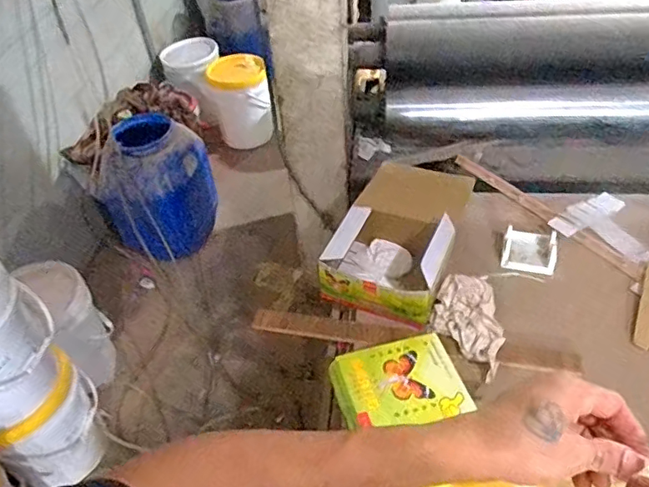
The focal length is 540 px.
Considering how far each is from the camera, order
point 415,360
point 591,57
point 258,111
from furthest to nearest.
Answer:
point 258,111 > point 591,57 > point 415,360

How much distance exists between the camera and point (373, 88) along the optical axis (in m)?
1.965

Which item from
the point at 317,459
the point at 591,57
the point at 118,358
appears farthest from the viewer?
the point at 118,358

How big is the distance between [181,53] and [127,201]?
1.152 m

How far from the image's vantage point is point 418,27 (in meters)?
1.514

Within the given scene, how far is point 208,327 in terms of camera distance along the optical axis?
1.959m

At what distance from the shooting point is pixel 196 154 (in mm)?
2127

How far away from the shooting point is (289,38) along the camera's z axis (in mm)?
1318

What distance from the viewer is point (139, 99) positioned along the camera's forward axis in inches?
91.81

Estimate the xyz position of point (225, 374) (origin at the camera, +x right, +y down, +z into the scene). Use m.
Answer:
(-0.348, 0.463, 1.887)

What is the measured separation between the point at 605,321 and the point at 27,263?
5.835 ft

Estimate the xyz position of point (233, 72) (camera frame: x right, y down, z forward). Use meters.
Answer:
(-0.452, -0.851, 2.671)

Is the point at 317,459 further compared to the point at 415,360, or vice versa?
the point at 415,360

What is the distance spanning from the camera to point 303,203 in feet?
5.642

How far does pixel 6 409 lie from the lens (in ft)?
4.155

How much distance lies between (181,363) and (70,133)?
101.0 centimetres

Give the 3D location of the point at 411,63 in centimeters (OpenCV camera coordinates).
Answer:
(25.4, -52.5, 156.2)

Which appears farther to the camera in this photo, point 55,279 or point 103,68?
point 103,68

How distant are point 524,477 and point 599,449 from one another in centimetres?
5.6

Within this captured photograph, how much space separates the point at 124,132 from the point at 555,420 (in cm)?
196.5

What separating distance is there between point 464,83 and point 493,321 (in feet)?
2.812

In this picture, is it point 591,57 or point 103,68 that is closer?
point 591,57

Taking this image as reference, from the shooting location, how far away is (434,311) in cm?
106.5
